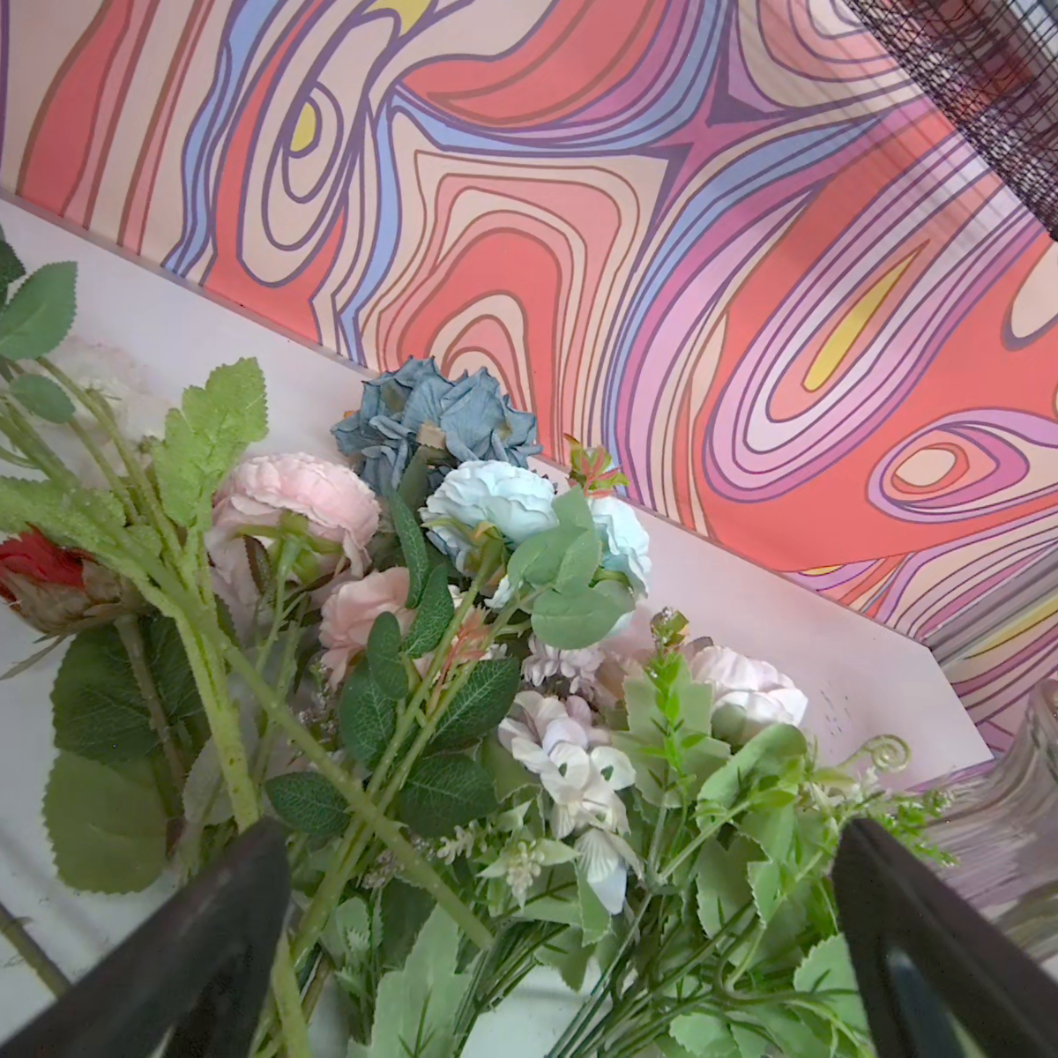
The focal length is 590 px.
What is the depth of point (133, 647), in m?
0.246
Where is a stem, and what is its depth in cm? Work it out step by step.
Position in the image: (124, 622)
Opposite edges: (125, 615), (179, 796)
Apparent size = sqrt((179 - 125)^2 + (796 - 615)^2) = 189 px
Real size: about 7.5 cm
Distance = focal length * real size / apparent size = 590 * 7.5 / 189 = 23.4 cm
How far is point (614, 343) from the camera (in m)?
0.549
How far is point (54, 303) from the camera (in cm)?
22.7
